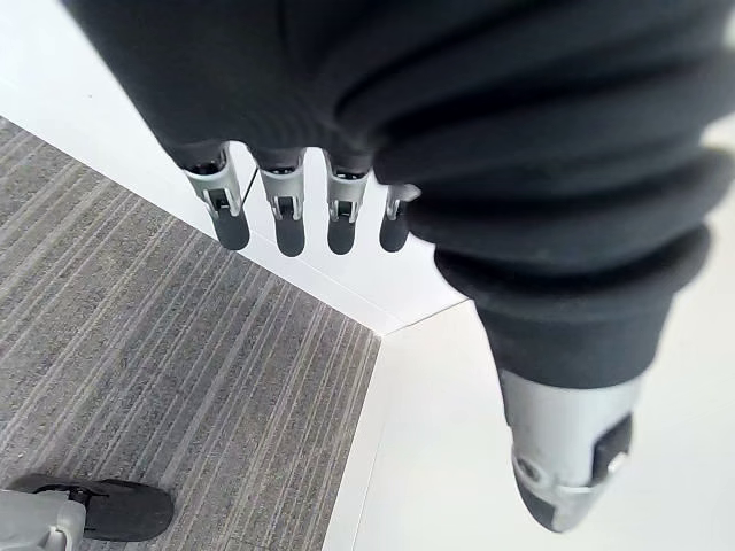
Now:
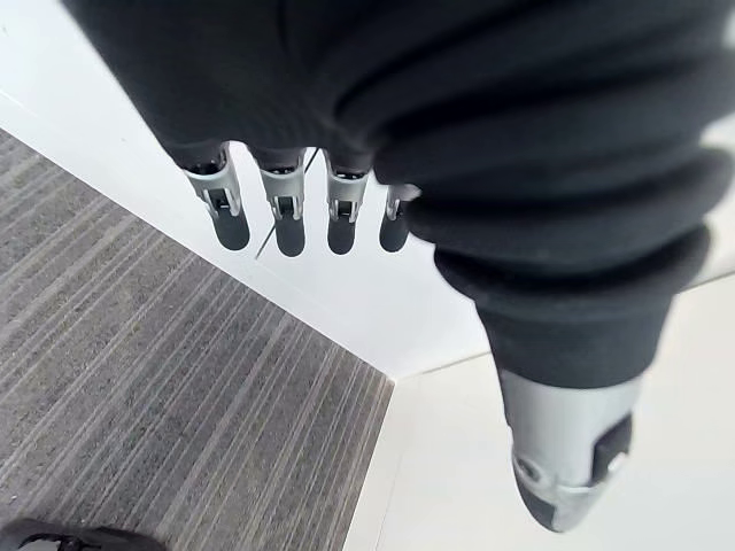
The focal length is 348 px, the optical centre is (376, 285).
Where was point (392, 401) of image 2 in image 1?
[379, 355]
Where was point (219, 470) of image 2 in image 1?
[218, 422]
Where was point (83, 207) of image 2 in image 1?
[56, 172]
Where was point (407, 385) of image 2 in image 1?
[393, 339]
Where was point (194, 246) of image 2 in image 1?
[174, 210]
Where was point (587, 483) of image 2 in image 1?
on the gripper
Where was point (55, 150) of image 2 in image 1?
[22, 114]
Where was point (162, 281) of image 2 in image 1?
[144, 245]
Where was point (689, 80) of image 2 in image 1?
on the gripper
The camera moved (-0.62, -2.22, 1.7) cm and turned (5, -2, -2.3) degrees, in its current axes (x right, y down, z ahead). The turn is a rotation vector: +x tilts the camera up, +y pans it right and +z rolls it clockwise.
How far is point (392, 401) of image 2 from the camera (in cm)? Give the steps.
In image 1: (379, 355)
Lens distortion: small
Without the rotation = (379, 355) rotated by (-5, 2, 2.3) degrees = (388, 388)
Disparity in y = 388 - 401 = -13 px
Pixels from centre = 388 - 285 = 103 px
Depth = (focal length * move down - pixels from centre * move ahead) / disparity = (348 * (-2.22) - 103 * 1.7) / (-13) = (-772.56 - 175.1) / (-13) = -947.66 / (-13) = 72.9 cm
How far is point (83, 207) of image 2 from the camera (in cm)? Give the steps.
In image 1: (56, 172)
Lens distortion: small
Without the rotation = (56, 172) rotated by (-5, 2, 2.3) degrees = (89, 196)
Disparity in y = 196 - 207 = -11 px
Pixels from centre = 196 - 285 = -89 px
Depth = (focal length * move down - pixels from centre * move ahead) / disparity = (348 * (-2.22) - (-89) * 1.7) / (-11) = (-772.56 - (-151.3)) / (-11) = -621.26 / (-11) = 56.5 cm
